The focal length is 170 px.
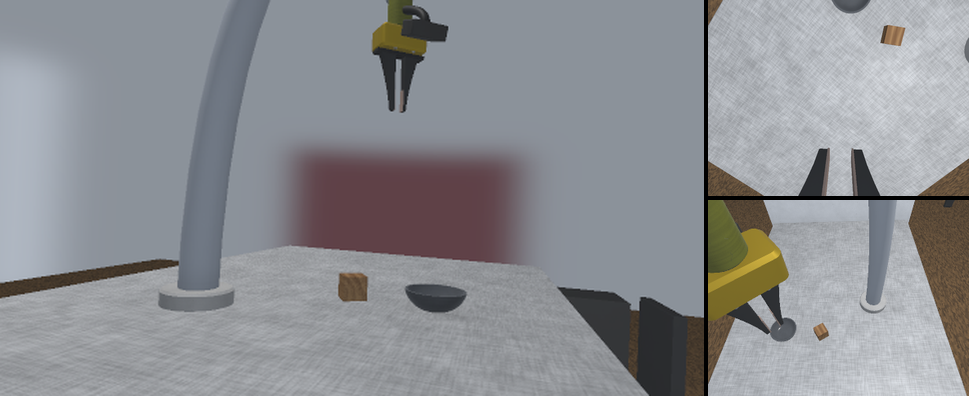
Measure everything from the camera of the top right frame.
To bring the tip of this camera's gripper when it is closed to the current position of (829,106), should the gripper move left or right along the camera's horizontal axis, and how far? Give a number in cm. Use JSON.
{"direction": "left", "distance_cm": 2.4}

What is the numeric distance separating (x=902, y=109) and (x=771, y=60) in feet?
1.067

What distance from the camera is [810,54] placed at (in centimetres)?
38.1

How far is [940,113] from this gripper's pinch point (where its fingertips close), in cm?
39.2

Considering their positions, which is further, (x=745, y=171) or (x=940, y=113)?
(x=745, y=171)

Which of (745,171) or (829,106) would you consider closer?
(829,106)

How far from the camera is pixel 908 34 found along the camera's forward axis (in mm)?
363

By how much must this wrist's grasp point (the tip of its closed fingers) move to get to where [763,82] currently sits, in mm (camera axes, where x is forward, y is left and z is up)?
(289, 175, 73)

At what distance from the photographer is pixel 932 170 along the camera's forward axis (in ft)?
1.552

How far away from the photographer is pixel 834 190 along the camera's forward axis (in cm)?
50.3

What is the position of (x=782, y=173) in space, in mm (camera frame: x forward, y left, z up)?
(487, 158, -213)

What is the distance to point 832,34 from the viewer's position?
1.202 ft

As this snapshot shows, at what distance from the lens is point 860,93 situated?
40.7cm

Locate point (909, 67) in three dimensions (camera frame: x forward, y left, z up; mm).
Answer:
(385, -158, 69)

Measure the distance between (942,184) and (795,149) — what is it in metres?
1.634

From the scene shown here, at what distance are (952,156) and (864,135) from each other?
242 millimetres

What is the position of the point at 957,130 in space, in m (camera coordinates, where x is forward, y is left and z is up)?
(0.433, -0.298, -0.082)

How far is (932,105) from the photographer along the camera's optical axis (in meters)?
0.413

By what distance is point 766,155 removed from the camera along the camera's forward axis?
1.534 feet

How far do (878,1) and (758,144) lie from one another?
0.442 metres

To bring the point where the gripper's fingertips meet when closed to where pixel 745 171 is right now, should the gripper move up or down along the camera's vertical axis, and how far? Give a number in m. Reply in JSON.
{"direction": "down", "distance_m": 0.169}

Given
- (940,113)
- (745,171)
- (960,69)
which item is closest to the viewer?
(960,69)

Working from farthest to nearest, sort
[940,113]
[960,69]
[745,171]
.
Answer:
1. [745,171]
2. [940,113]
3. [960,69]

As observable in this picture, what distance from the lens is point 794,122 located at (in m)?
0.434

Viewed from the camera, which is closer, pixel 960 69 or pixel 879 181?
pixel 960 69

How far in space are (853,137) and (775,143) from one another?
0.203 metres

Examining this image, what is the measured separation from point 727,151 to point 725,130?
0.066 metres
